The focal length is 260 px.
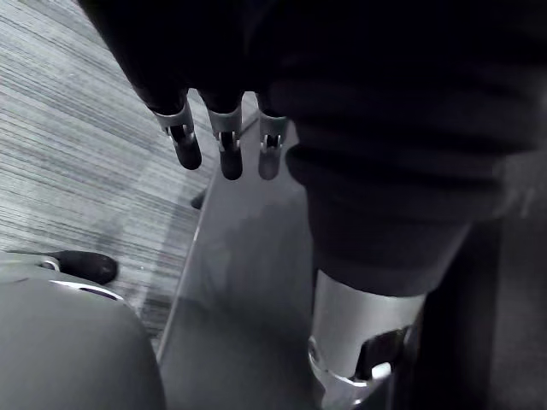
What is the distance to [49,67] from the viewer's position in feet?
1.620

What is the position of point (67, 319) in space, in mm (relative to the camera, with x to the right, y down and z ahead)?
(-119, 60, 143)

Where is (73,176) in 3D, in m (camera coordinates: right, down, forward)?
(-0.408, -0.070, 0.508)

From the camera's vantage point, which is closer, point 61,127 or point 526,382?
point 526,382

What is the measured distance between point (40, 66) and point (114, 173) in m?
0.231

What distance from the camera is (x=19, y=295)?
0.147m

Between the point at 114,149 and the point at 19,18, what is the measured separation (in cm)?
28.2

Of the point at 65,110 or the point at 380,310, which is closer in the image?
the point at 380,310

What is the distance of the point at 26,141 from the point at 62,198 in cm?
11.7

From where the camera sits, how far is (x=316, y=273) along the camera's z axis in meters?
0.078

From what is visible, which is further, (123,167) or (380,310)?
(123,167)

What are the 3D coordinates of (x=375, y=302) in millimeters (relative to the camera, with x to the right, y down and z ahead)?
(25, 24, 68)

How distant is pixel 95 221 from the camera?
20.65 inches

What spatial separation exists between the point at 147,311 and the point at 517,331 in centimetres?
64.4

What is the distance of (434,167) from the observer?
0.165 ft

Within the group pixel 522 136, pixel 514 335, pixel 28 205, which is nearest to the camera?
pixel 522 136

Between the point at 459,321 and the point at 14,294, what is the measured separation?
8.58 inches

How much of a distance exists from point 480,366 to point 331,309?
43 mm

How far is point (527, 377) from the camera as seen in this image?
0.063 metres

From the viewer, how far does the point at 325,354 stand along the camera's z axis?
0.290 ft

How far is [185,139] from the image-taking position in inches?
6.10

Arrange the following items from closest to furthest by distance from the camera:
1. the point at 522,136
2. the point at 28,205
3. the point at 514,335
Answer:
the point at 522,136 < the point at 514,335 < the point at 28,205

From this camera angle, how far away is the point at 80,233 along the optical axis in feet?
1.678
